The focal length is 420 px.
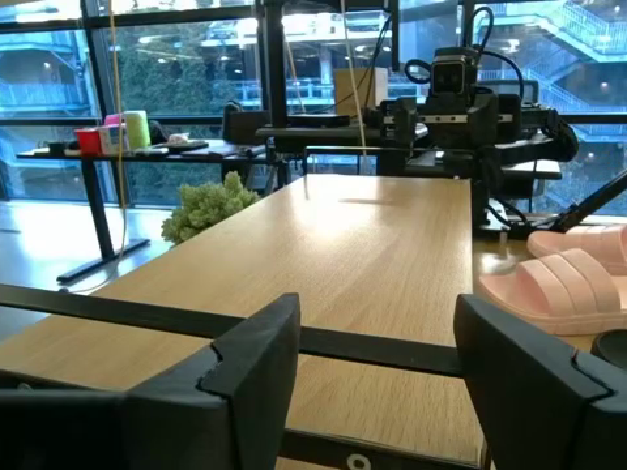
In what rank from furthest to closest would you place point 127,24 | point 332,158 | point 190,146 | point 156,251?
point 127,24 > point 156,251 > point 190,146 > point 332,158

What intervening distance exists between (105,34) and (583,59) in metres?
3.71

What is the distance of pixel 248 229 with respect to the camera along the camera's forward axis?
0.34 metres

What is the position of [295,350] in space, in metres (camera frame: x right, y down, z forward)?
(-0.004, 0.026, 0.096)

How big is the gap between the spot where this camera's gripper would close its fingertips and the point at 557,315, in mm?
359

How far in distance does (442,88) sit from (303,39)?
2886 mm

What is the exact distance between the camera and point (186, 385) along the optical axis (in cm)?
6.1

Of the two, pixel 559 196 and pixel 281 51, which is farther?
pixel 559 196

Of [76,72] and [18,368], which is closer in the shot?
[18,368]

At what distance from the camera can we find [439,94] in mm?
586

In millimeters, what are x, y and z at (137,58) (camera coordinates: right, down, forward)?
(-1436, -1453, 3568)

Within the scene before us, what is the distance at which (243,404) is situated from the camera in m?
0.06

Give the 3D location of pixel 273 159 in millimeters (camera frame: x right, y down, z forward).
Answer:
(-117, -225, 1284)

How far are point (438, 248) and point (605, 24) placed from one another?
11.222ft

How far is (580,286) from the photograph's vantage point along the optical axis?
395 millimetres

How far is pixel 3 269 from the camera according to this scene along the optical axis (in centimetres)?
283.5

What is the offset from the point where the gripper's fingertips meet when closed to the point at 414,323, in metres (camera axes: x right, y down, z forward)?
(0.030, 0.021, 0.087)

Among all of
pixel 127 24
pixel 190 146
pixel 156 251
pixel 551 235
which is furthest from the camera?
pixel 127 24

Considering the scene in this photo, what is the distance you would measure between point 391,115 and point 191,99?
10.719ft

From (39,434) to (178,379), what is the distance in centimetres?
2.8

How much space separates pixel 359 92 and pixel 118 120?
1.63 m

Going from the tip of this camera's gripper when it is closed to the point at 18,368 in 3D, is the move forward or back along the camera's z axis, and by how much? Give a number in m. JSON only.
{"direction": "forward", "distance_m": 0.061}

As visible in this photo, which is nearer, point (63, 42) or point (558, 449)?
point (558, 449)

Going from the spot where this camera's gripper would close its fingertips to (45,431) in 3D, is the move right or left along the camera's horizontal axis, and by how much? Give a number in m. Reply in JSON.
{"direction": "left", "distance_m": 0.040}

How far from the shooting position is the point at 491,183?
68.0cm

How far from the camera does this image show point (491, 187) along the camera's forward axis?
2.237ft

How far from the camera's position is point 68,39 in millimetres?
3705
